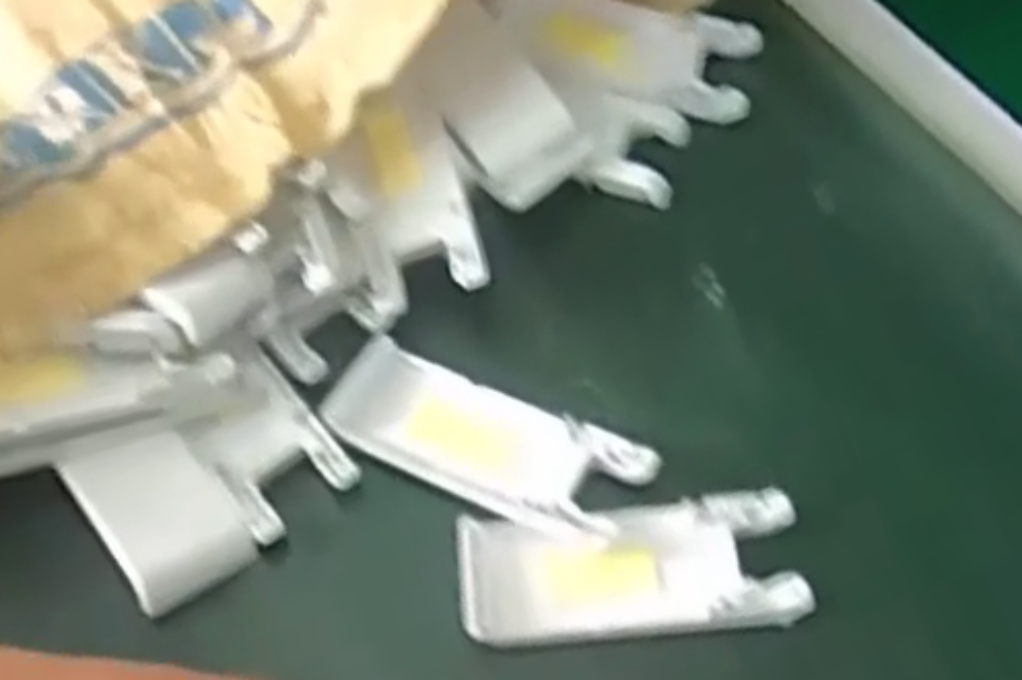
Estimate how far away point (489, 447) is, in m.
0.424
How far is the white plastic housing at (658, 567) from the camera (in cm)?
40.9
